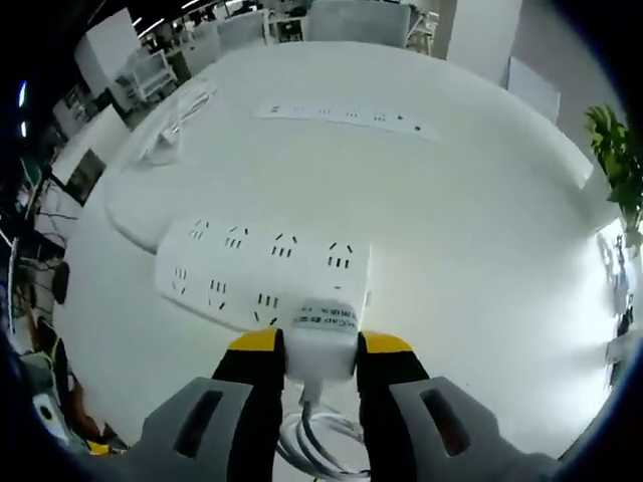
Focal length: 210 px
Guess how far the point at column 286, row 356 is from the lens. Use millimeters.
Approximately 90 mm.

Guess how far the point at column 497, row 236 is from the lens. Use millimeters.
Approximately 193 mm.

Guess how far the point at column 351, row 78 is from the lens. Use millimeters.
Approximately 342 mm.

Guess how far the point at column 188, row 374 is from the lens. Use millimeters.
Approximately 154 mm.

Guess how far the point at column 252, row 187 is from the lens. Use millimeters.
Approximately 234 mm.

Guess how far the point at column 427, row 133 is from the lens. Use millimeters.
Approximately 264 mm.

